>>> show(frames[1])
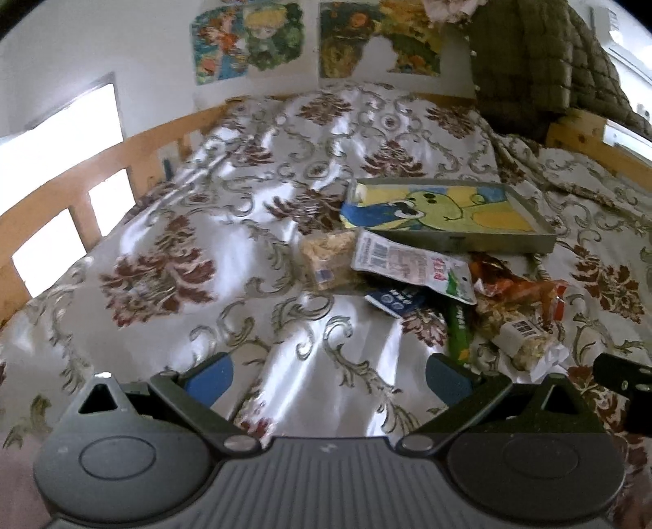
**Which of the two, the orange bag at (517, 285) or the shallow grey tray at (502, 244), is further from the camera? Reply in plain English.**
The shallow grey tray is further.

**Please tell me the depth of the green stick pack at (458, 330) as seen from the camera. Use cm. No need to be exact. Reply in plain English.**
It's about 31 cm away.

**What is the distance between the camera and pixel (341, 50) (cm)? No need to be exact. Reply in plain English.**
It's about 100 cm away.

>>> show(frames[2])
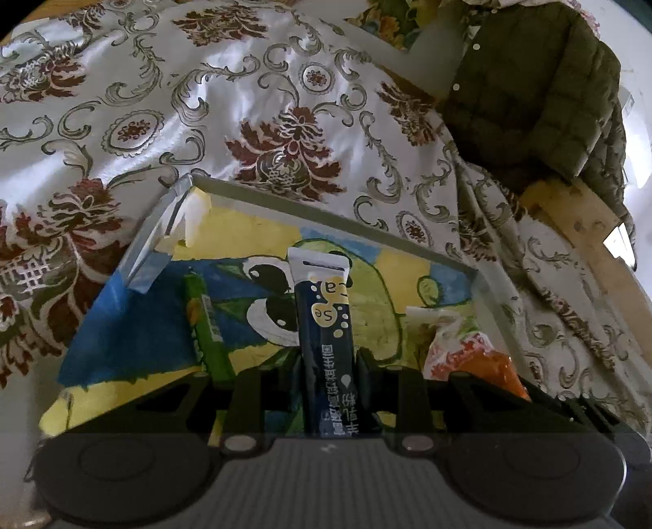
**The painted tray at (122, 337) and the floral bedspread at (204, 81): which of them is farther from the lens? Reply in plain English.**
That's the floral bedspread.

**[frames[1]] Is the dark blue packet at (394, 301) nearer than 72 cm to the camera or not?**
Yes

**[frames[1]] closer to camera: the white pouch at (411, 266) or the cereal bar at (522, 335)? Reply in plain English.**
The cereal bar is nearer.

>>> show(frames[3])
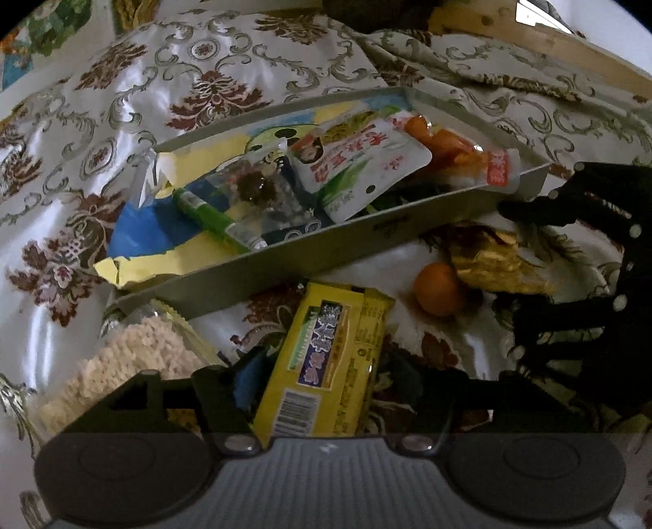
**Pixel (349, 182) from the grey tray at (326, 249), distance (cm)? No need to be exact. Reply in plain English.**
The distance is about 7 cm.

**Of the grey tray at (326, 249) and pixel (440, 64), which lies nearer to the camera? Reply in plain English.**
The grey tray at (326, 249) is in front.

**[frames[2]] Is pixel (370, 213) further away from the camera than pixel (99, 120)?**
Yes

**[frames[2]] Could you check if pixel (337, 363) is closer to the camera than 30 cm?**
Yes

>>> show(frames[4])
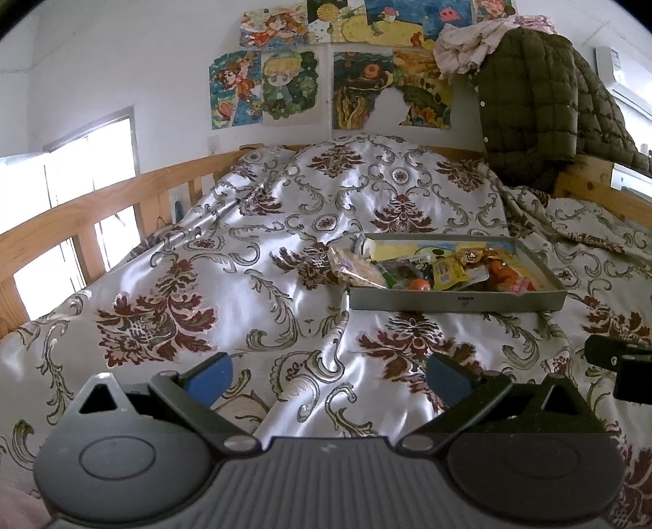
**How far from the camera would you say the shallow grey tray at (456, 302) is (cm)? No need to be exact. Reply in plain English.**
The camera is 40 cm from the shallow grey tray at (456, 302).

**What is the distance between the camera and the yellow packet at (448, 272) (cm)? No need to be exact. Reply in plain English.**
Looks like 45 cm.

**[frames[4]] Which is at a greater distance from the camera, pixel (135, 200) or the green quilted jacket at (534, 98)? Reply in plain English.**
The green quilted jacket at (534, 98) is the farther one.

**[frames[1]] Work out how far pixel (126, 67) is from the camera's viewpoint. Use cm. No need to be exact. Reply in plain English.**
Estimated at 95 cm.

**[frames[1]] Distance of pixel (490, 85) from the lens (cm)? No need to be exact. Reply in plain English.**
It's about 78 cm away.

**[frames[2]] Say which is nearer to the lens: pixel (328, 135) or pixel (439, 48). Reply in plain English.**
Should be pixel (328, 135).

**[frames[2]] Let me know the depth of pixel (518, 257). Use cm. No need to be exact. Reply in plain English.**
44 cm from the camera.

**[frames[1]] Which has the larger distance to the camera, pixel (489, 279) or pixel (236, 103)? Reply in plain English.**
That would be pixel (236, 103).

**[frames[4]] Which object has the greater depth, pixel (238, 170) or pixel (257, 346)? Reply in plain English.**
Pixel (238, 170) is farther.

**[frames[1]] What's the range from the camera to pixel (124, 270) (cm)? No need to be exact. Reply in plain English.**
33 cm or so.

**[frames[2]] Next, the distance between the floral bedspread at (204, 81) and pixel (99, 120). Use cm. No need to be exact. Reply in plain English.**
That's roughly 14 cm.

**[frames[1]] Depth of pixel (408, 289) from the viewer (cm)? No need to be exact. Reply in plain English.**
It's 34 cm away.

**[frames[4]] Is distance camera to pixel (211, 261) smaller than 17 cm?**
No

